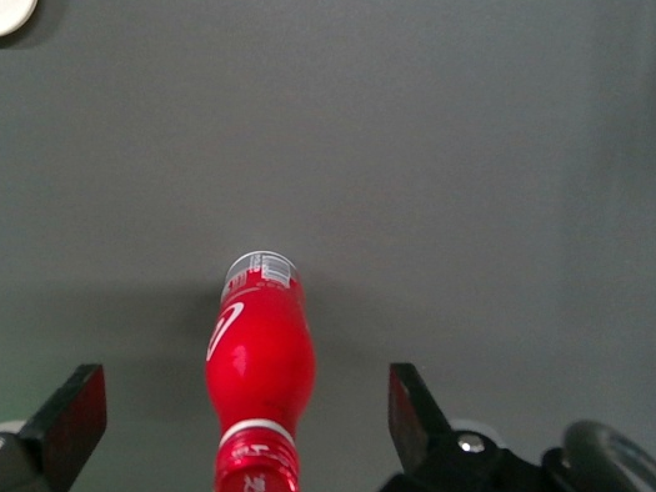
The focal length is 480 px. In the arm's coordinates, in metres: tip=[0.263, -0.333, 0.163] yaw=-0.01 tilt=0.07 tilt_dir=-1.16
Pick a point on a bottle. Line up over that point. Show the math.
Bottle: at (259, 359)
Going straight down, the gripper lands at: (251, 238)
Gap right in the image ≈ 0.006 m
Gap up in the image ≈ -0.014 m
Image right, in the arm's axes = (cos(yaw), sin(yaw)) = (cos(-0.01), sin(-0.01)) = (1.000, -0.010)
Image up, in the arm's axes = (-sin(yaw), cos(yaw)) = (0.010, 1.000)
Move = gap right × image right + gap up × image up = 0.006 × (1.000, -0.010) + (-0.014) × (0.010, 1.000) = (0.006, -0.014) m
Target = tip + move = (0.263, -0.333) + (0.006, -0.014) = (0.269, -0.347) m
Length of the move = √(0.006² + (-0.014)²) = 0.015 m
Lined up to begin with (within 0.02 m)? 0.015 < 0.02, so yes
